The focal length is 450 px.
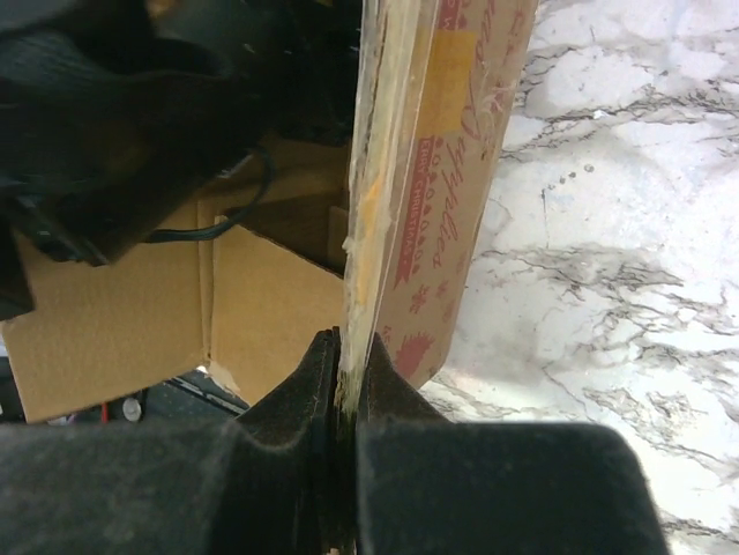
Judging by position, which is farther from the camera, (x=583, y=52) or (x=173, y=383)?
(x=173, y=383)

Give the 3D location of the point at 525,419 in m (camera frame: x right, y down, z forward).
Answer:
(0.120, 0.108, 0.353)

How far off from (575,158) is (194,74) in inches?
10.82

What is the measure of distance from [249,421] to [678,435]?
341mm

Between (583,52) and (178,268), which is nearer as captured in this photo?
(178,268)

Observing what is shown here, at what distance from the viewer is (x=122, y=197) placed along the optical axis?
14.9cm

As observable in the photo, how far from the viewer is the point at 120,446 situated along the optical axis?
3.3cm

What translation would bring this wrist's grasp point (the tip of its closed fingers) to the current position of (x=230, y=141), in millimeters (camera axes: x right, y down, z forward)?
(-49, -72, 23)

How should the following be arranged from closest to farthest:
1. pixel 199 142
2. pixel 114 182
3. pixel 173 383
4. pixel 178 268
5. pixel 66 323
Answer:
1. pixel 114 182
2. pixel 199 142
3. pixel 66 323
4. pixel 178 268
5. pixel 173 383

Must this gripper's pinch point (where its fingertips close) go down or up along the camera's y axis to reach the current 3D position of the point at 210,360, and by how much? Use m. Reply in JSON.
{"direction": "down", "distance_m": 0.035}

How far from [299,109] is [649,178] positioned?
0.248 metres

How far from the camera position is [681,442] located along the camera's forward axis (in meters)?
0.310

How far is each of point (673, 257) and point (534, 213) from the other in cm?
9.7

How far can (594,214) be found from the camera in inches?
12.79

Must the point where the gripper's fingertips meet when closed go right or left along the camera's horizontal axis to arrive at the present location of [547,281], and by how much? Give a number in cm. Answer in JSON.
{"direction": "right", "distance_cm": 13.8}

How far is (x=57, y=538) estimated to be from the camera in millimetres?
29

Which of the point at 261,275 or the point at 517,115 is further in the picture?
the point at 517,115

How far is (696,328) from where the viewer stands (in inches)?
11.91

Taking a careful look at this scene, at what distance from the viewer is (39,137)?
0.355ft

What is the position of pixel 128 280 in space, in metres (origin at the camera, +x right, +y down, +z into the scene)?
(-0.135, 0.000, 0.247)

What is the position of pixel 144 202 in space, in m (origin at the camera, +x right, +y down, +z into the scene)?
(-0.079, -0.027, 0.156)

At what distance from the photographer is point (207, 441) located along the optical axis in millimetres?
33

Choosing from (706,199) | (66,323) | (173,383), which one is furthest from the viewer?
(173,383)

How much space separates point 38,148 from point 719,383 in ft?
1.247

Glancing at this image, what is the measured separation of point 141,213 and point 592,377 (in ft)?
1.028

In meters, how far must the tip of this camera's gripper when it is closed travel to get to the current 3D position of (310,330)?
0.104

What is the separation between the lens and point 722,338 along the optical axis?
29.7 cm
